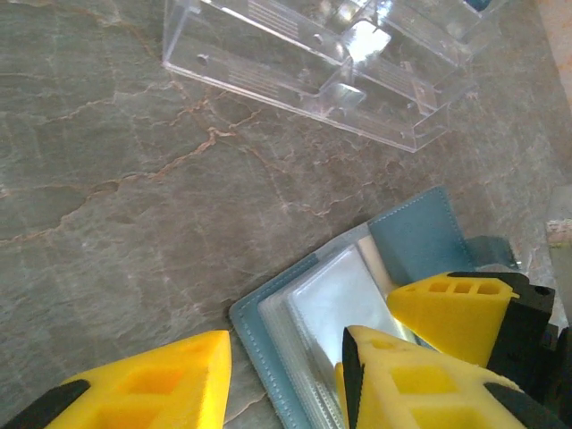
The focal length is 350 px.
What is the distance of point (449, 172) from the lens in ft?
0.989

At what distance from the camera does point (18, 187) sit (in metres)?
0.125

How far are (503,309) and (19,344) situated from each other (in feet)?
0.641

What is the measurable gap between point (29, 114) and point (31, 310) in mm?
73

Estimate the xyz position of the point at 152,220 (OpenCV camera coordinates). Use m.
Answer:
(-0.055, 0.002, 0.149)

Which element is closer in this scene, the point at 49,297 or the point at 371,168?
the point at 49,297

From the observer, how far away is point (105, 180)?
0.142 metres

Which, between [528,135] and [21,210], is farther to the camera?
[528,135]

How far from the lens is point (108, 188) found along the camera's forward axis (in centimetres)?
14.2

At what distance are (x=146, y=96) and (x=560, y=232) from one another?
16.7cm

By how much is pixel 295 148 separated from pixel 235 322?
0.103 meters

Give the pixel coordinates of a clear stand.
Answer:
(304, 54)

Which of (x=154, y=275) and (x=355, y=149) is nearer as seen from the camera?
(x=154, y=275)

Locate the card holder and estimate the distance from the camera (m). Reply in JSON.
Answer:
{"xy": [416, 246], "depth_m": 0.228}

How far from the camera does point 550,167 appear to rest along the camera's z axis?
1.505 feet

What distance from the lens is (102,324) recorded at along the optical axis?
130mm

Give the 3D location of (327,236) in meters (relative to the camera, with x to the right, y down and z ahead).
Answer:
(0.027, 0.012, 0.204)

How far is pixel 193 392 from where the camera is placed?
0.209ft

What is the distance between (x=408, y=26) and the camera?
22.9 centimetres
